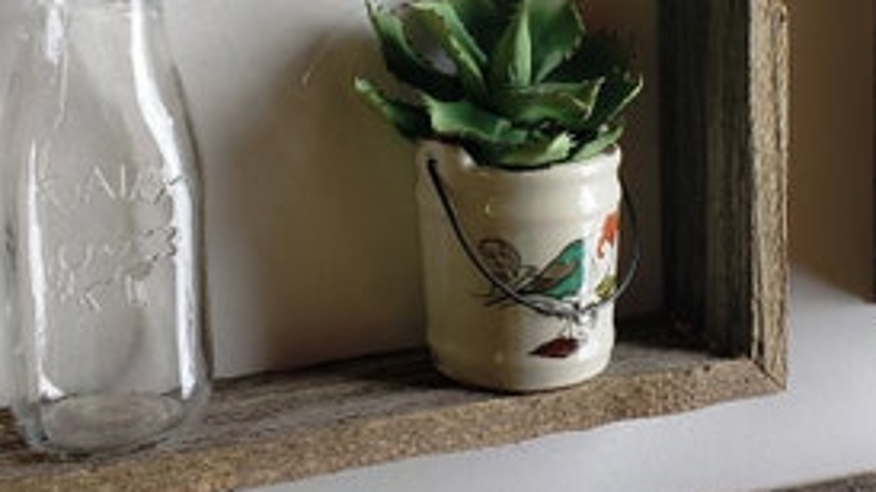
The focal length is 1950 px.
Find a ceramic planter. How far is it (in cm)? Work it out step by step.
Position in the image: (519, 269)
Endpoints: (500, 170), (538, 391)
Size in pixels = √((538 − 500)² + (391 − 170)²) = 224 px
Physical size ≈ 6.4 cm
Depth = focal length × physical size ÷ size in pixels = 1950 × 6.4 ÷ 224 = 55.7 cm
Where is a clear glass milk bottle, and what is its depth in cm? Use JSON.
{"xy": [100, 212], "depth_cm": 55.7}
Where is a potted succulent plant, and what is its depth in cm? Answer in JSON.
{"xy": [509, 177], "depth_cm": 55.0}
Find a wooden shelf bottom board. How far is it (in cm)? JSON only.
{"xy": [289, 436], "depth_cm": 53.6}
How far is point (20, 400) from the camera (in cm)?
54.5
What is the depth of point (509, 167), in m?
0.554
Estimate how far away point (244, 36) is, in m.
0.579
